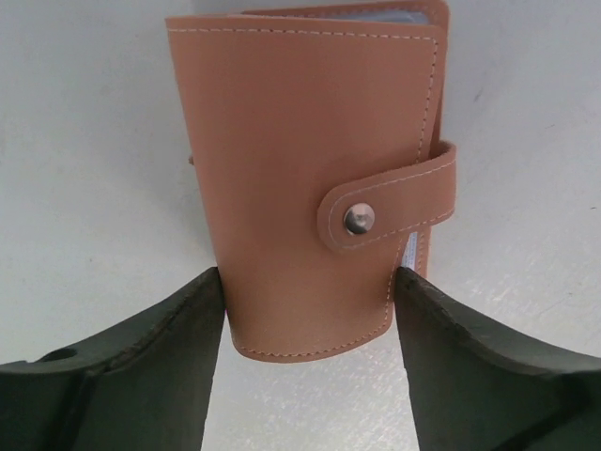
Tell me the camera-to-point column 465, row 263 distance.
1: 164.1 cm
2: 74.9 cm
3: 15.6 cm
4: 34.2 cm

3

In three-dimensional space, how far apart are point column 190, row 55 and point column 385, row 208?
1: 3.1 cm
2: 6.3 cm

2

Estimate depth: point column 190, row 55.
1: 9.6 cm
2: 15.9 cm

1

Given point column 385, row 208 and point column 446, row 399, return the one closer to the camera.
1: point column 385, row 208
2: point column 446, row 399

2

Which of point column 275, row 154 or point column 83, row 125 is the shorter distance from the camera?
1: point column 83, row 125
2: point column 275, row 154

2

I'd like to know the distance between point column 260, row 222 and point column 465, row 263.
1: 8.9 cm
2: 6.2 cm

1

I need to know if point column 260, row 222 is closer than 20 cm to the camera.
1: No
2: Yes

2

